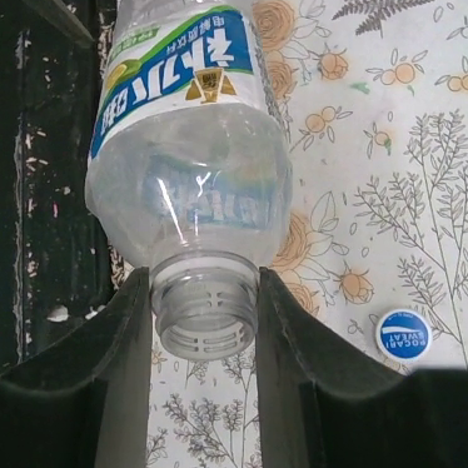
Prompt: Suppose the image is mirrored across its vertical midline. Is the cap at (403, 329) then right or left of centre?
A: left
B: right
Response: A

Prompt: If the image were rotated 180 degrees, which side would the cap at (403, 329) be on, left or right?
A: right
B: left
Response: B

